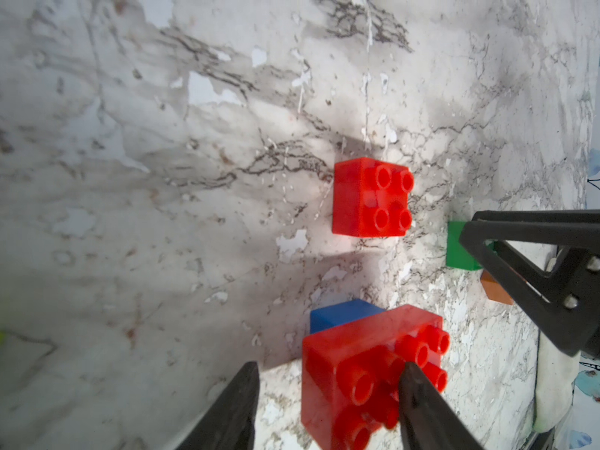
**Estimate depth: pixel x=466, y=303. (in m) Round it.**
0.19 m.

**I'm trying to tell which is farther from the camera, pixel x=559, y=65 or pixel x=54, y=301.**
Pixel x=559, y=65.

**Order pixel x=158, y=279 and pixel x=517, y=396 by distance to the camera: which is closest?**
Pixel x=158, y=279.

